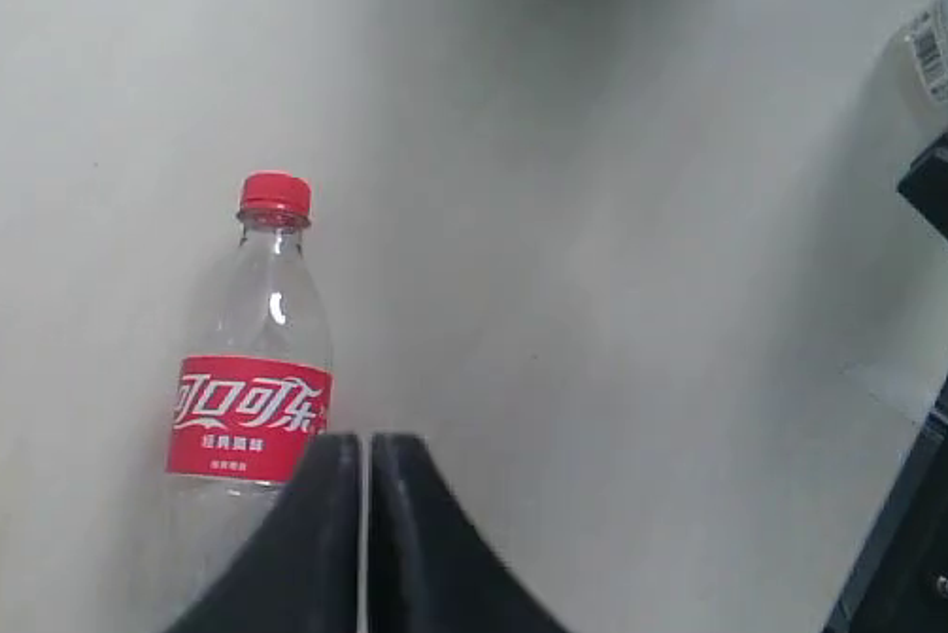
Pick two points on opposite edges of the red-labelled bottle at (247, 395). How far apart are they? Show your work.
Actual span: about 5.9 cm
Edges: (178, 385), (327, 408)
Span in the image = sqrt((327 - 178)^2 + (408 - 385)^2) = 151 px
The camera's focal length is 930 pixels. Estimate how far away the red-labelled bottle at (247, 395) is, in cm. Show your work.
Distance from the camera = focal length * actual span / span in the image = 930 * 5.9 / 151 = 36.3 cm
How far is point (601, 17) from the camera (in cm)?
48.2
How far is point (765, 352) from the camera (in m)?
0.447
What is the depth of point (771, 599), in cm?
42.0
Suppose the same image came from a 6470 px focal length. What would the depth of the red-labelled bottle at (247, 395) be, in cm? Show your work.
Distance from the camera = focal length * actual span / span in the image = 6470 * 5.9 / 151 = 252.8 cm
